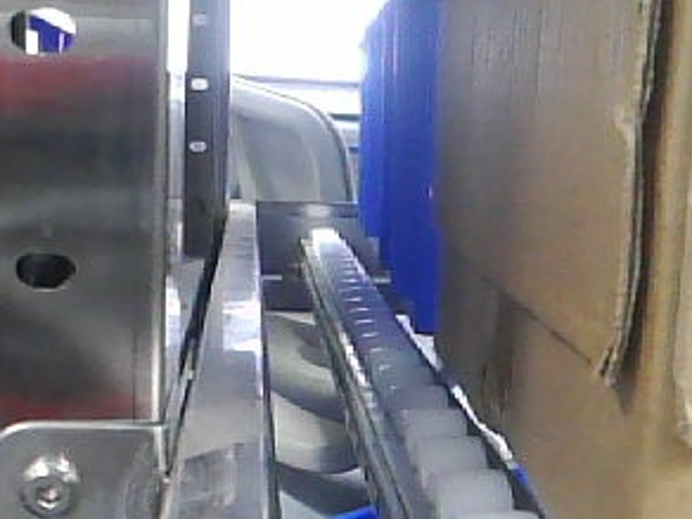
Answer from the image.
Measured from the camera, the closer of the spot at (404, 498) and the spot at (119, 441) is the spot at (119, 441).
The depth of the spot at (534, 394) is 32.9 centimetres.
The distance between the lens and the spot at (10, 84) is 22.1 centimetres.
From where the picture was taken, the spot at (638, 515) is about 24.1 centimetres away.
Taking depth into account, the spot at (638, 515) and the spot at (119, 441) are 10.7 centimetres apart.
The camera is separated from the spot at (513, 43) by 37.2 centimetres.
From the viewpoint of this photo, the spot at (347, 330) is 57.4 centimetres away.
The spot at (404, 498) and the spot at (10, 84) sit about 19.8 centimetres from each other.
